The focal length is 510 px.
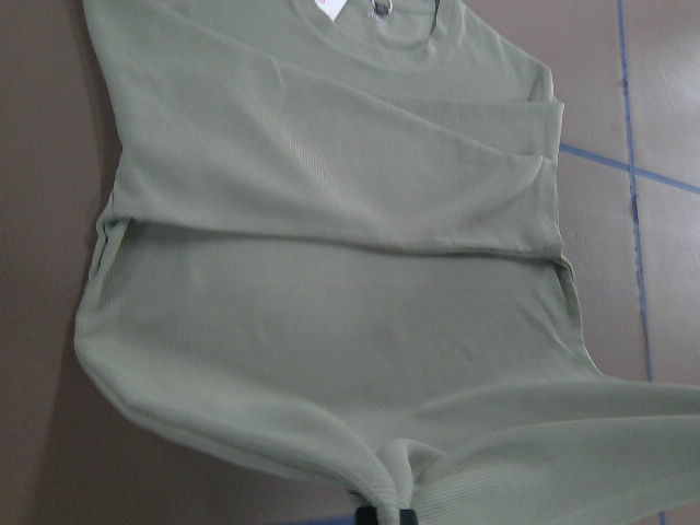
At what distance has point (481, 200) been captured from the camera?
22.13 inches

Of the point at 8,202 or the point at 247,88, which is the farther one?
the point at 247,88

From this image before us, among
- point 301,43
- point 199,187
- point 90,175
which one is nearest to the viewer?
point 90,175

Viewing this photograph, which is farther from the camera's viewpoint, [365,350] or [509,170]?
[509,170]

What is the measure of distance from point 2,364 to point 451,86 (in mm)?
488

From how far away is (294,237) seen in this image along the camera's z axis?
0.45 metres

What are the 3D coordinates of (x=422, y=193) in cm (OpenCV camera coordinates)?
(7.4, -7.4, 52.3)

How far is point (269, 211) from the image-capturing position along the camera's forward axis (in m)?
0.44

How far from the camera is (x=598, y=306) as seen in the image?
0.63 m

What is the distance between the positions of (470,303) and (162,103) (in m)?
0.35

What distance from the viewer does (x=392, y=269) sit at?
49.1 centimetres

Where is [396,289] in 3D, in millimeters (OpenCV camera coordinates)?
(44, 23, 490)

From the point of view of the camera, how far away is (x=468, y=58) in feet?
1.93

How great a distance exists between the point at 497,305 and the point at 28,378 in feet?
1.41

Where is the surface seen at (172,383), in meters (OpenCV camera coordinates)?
(-0.133, 0.088, 0.380)

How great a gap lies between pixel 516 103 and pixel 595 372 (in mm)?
337

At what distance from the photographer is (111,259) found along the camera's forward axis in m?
0.38

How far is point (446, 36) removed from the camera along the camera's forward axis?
0.57 m

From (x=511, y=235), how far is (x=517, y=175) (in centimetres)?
7.6

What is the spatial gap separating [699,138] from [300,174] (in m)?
0.71

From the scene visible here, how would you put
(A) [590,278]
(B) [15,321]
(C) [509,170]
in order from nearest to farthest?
(B) [15,321] < (C) [509,170] < (A) [590,278]

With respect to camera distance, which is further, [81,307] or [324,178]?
[324,178]

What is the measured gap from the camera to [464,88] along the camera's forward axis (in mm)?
572
